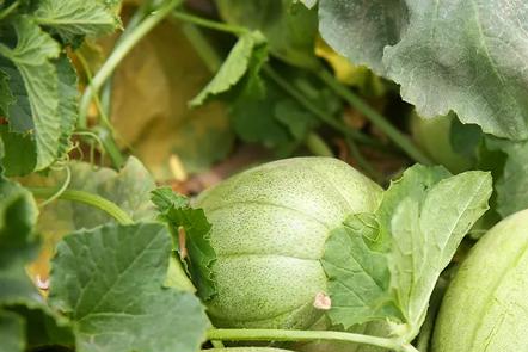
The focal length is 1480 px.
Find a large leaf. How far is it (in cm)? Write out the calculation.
Pixel: (401, 246)
Opposite edges: (333, 321), (471, 171)
Apparent size = √((471 − 333)² + (321 − 171)²) = 204 px
True size ≈ 10.8 cm
Depth = focal length × true size ÷ apparent size = 1480 × 10.8 ÷ 204 = 78.4 cm
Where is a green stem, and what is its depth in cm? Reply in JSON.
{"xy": [363, 339], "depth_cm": 75.6}
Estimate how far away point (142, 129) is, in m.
1.028
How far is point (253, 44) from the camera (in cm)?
92.1
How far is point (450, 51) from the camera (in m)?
0.825
